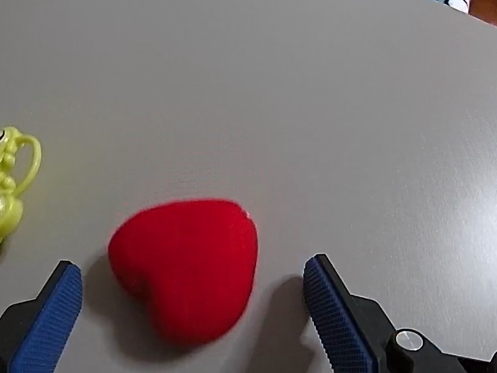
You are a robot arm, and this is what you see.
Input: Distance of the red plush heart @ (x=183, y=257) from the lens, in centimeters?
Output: around 11 centimeters
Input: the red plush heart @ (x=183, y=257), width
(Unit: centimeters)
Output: around 4 centimeters
